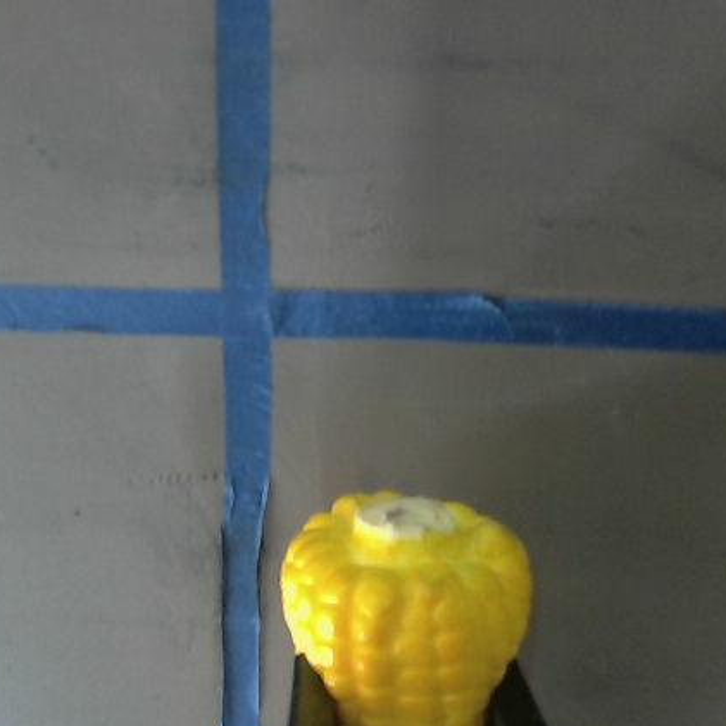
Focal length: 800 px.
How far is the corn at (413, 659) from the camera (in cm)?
14.3
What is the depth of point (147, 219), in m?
0.158
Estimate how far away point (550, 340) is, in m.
0.166
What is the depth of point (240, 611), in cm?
18.7
